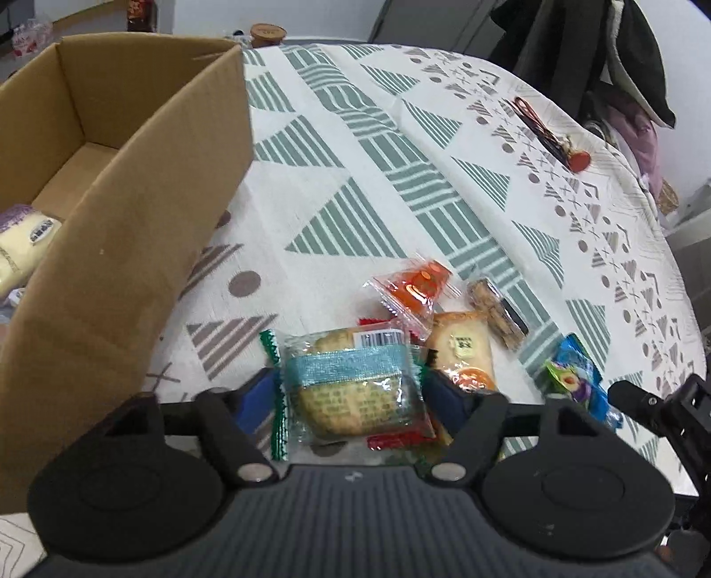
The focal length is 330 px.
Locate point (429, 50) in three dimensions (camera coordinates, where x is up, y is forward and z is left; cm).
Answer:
(37.3, 39.1, -11.8)

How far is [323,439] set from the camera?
13.0 centimetres

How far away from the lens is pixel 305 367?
13.1 cm

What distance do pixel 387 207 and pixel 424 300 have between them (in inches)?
3.32

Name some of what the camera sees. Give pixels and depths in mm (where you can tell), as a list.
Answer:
- orange packet (413, 284): 178 mm
- cardboard box (133, 222): 89 mm
- teal band (349, 366)
- patterned tablecloth (337, 186): 222 mm
- brown biscuit bar (497, 311): 196 mm
- yellow-orange packet (466, 351): 164 mm

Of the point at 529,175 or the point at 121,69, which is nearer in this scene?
the point at 121,69

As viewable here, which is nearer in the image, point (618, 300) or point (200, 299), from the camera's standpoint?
point (200, 299)

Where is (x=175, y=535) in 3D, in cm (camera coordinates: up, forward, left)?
(-4.0, 3.8, 2.9)

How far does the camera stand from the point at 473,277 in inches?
8.56

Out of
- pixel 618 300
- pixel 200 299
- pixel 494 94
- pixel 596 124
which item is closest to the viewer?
pixel 200 299

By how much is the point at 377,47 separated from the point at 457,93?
4.90 inches

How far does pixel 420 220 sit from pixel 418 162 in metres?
0.065

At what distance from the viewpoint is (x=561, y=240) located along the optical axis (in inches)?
10.78

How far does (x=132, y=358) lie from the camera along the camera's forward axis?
4.21 inches

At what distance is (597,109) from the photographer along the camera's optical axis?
0.524 meters

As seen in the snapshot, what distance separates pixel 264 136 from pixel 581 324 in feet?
0.981

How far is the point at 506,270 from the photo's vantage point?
23.1 centimetres

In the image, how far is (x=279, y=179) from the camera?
0.691ft
